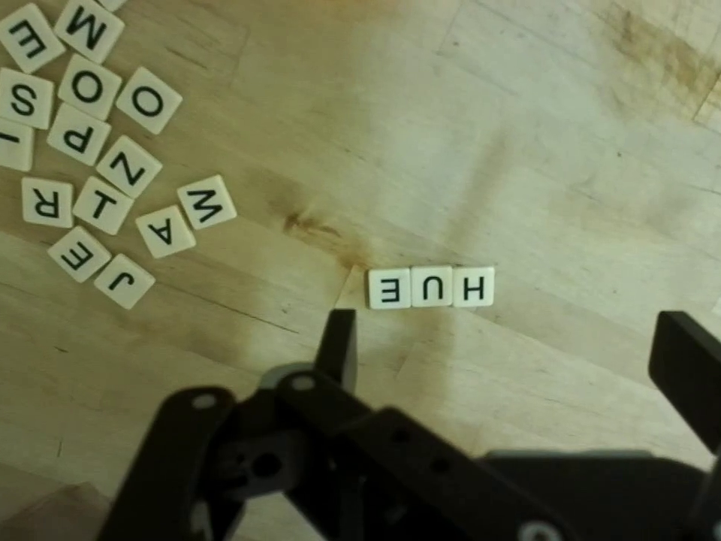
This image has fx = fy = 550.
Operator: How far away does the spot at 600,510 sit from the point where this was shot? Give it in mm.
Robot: 81 mm
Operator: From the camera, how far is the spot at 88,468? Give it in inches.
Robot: 11.1 in
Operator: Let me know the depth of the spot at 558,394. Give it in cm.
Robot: 26.7 cm
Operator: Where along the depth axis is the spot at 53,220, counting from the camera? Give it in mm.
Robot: 235 mm
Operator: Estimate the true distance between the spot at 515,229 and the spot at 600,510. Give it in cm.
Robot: 17.1 cm
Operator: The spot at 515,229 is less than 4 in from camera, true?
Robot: no
